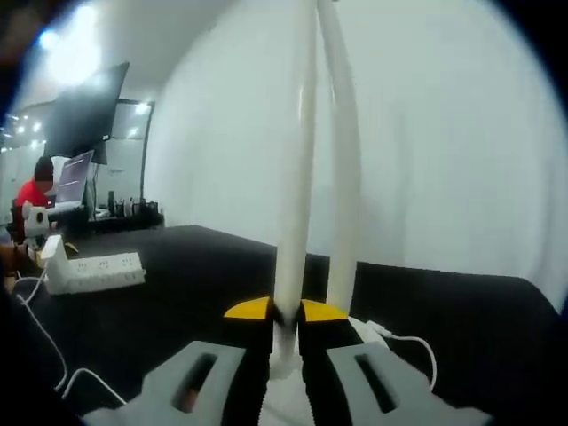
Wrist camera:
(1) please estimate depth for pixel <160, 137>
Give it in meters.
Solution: Depth: 1.395 m.
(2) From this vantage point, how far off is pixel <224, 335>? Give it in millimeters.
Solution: That's 72 mm.
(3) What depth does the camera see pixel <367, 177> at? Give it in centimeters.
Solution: It's roughly 36.2 cm from the lens.
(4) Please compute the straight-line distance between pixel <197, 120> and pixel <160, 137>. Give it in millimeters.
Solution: Best guess: 958 mm.
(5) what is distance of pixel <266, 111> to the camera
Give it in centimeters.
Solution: 52.2 cm from the camera.
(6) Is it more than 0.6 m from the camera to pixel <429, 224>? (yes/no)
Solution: no
